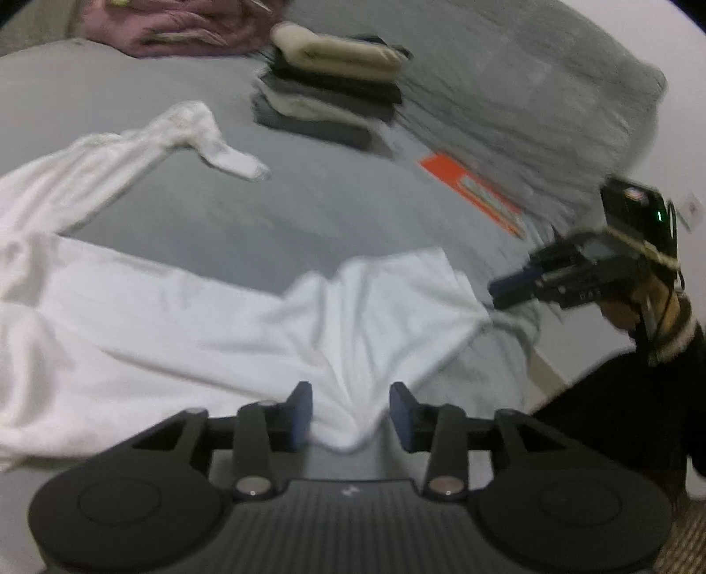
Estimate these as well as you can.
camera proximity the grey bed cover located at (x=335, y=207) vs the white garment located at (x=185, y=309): white garment
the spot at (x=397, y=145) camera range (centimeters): 63
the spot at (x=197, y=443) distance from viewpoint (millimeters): 78
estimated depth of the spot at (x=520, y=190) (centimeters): 67
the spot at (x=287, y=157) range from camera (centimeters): 38
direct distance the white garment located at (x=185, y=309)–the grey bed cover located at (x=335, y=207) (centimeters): 21
